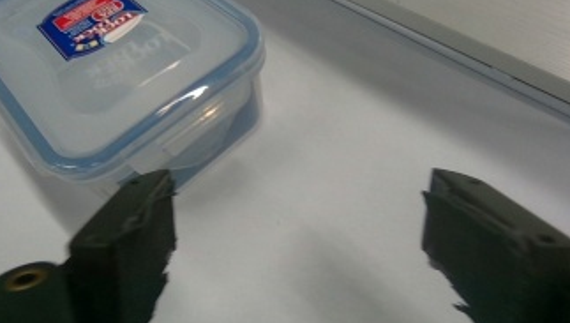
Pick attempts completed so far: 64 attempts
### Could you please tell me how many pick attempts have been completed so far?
64 attempts.

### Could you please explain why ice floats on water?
Ice floats because it is less dense than liquid water.

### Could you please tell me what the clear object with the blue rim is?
A plastic food container.

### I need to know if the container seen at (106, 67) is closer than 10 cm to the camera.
No.

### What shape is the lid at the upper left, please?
A square with rounded corners.

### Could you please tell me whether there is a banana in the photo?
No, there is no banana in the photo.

